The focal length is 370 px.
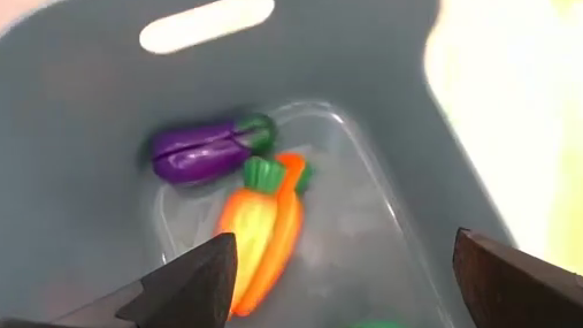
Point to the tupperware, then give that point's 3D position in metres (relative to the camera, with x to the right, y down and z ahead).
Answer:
(40, 144), at (-0.099, -0.008, 0.151)

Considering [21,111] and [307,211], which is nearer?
[21,111]

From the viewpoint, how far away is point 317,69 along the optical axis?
22.2 centimetres

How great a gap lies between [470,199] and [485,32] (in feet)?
0.54

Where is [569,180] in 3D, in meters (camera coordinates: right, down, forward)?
(0.191, 0.011, 0.245)

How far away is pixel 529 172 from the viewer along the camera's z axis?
0.807 feet

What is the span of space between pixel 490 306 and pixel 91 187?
0.17m

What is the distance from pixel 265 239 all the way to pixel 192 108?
89mm

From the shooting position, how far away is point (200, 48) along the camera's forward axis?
18.4 centimetres

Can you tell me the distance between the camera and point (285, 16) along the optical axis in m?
0.18

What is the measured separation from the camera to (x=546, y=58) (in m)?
0.27

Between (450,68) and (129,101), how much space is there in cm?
21.4

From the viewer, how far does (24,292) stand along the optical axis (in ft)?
0.40

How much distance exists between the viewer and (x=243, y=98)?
0.23m

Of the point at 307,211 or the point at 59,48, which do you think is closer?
the point at 59,48

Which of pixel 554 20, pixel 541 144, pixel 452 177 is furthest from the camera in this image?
pixel 554 20

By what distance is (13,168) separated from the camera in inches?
5.39

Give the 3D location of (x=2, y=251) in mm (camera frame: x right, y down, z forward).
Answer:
(-92, 28, 120)
